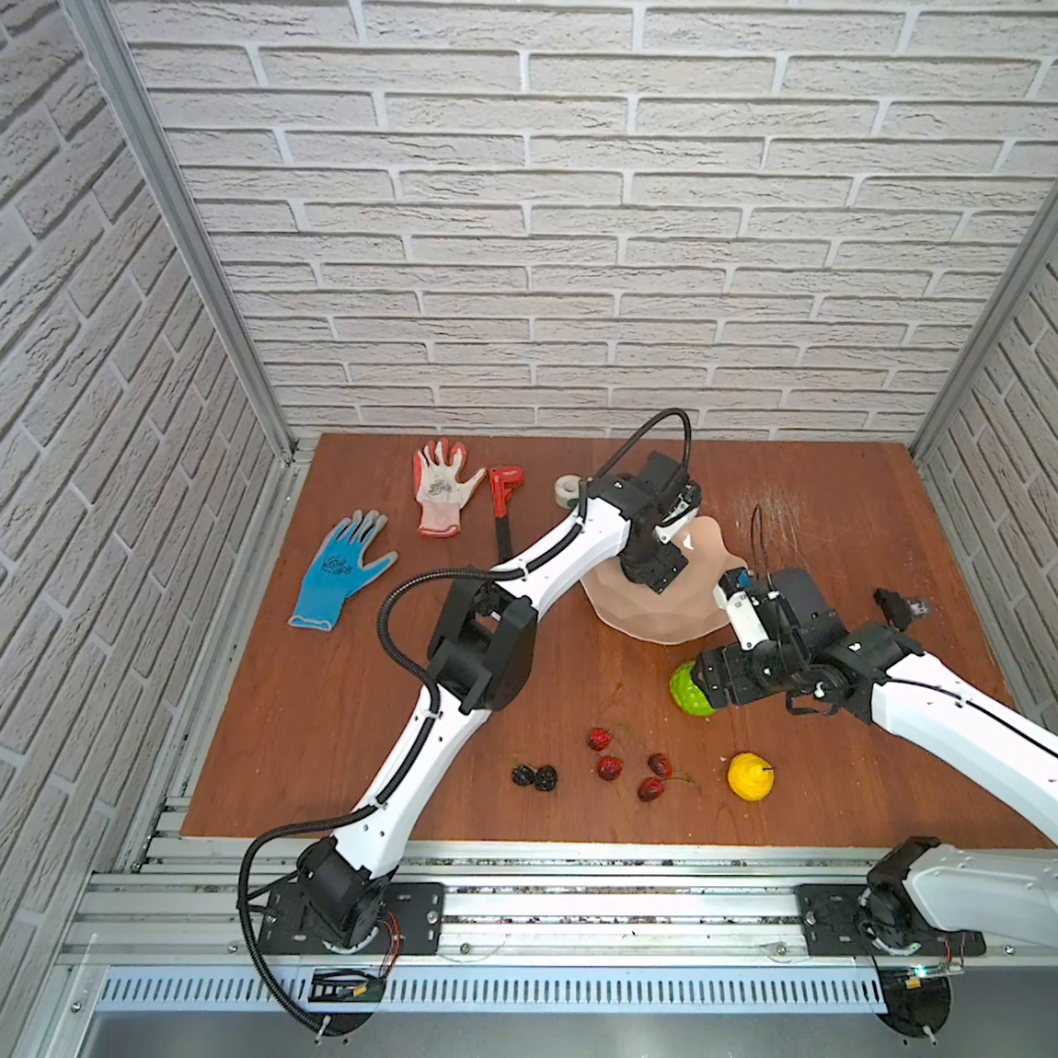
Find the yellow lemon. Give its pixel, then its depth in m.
(751, 777), 0.818 m
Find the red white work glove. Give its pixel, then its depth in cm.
(442, 488), 116.1 cm
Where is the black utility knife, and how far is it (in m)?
(898, 611), 1.015 m
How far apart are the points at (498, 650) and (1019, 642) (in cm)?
83.8
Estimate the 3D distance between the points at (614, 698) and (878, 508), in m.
0.597
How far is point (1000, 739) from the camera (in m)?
0.500
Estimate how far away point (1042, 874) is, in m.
0.526
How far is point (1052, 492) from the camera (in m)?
0.946
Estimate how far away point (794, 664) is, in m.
0.674
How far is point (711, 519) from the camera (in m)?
1.048
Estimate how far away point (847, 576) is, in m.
1.074
